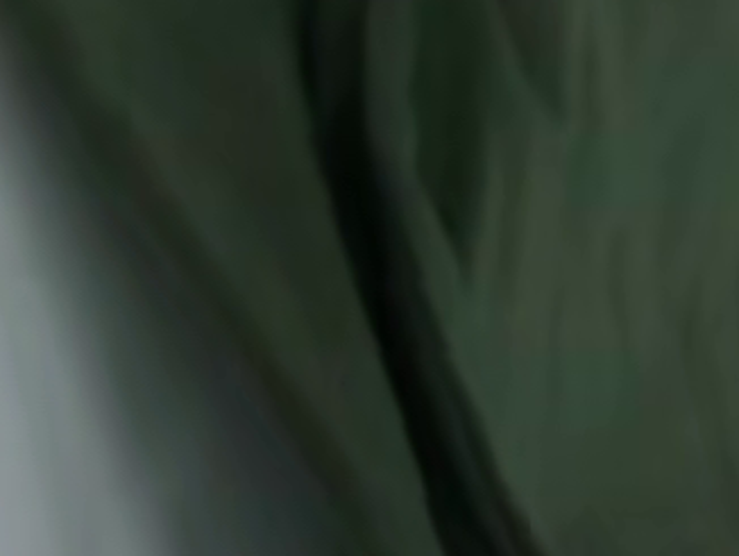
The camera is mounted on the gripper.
(1) Figure out whether the shirt at column 712, row 361 or the spot at column 368, row 53 is nearer the camera.
Solution: the spot at column 368, row 53
(2) Say how far the shirt at column 712, row 361 is from the spot at column 440, row 166. Report lengths in centimeters. A rough figure will do.
Solution: 8cm
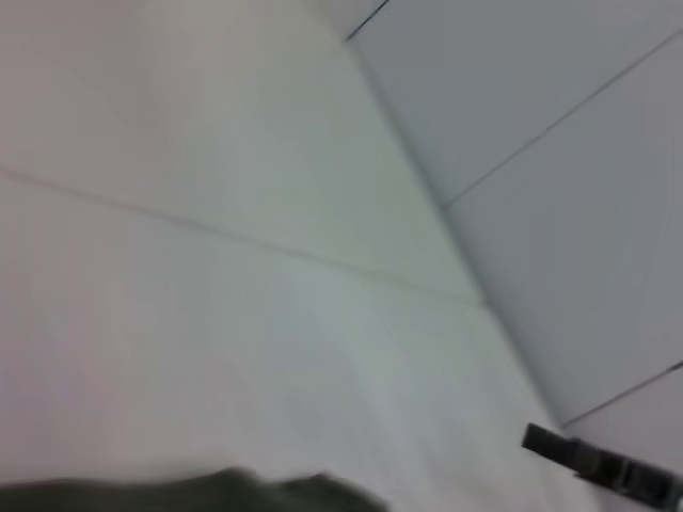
(3) Figure out whether the spot at column 316, row 337 or the spot at column 586, row 413 is nearer the camera.
Solution: the spot at column 316, row 337
(4) Say how far the spot at column 238, row 349 is from the spot at column 316, row 337. Report lengths in centimeters. A rough figure will do.
Solution: 10cm
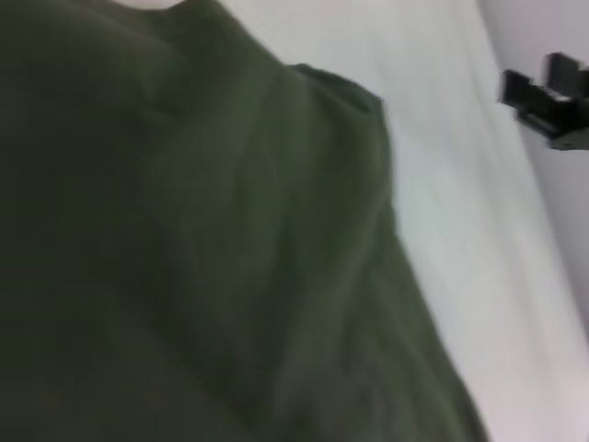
(5) Figure out whether the spot at column 456, row 366 or the fabric at column 203, row 259 is nearer the camera.
Solution: the fabric at column 203, row 259
(6) Say how far the fabric at column 203, row 259 is from the spot at column 456, row 366. Report lengths in centimeters. A rough figure will do.
Solution: 27cm
